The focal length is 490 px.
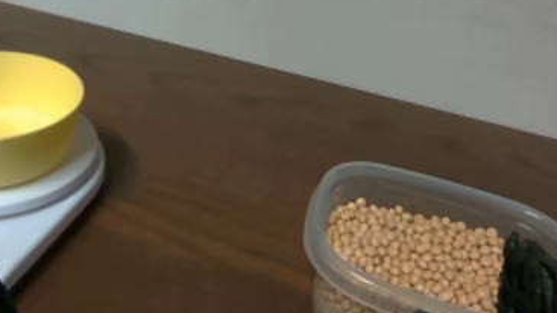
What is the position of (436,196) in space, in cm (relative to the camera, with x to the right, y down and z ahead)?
(10.2, 2.6, 33.2)

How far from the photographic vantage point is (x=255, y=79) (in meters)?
0.592

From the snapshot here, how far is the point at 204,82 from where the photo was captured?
0.558m

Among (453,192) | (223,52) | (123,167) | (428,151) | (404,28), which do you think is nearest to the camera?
(453,192)

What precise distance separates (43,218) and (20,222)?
0.044 ft

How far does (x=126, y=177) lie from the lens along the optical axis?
15.47 inches

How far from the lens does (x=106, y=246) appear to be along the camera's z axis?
0.328 metres

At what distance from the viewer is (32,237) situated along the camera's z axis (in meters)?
0.291

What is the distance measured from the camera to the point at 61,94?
341 millimetres

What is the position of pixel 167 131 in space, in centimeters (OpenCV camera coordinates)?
(-10.6, -2.4, 46.1)

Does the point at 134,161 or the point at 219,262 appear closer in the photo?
the point at 219,262

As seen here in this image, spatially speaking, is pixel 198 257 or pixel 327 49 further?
pixel 327 49

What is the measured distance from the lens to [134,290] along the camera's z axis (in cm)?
30.4

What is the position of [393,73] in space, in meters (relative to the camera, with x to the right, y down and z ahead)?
(0.140, -0.102, 0.612)

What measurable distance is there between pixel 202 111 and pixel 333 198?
0.233 meters

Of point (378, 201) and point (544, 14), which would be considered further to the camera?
point (544, 14)

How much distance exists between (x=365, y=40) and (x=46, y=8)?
0.435 metres

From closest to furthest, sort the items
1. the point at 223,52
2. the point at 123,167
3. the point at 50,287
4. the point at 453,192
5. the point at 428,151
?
1. the point at 50,287
2. the point at 453,192
3. the point at 123,167
4. the point at 428,151
5. the point at 223,52

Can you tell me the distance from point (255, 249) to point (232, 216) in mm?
37

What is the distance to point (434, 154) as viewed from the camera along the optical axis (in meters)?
0.519

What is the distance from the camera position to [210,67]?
59.7 cm

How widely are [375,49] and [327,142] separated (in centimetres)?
16.9

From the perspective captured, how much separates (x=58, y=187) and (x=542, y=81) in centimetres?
53.7
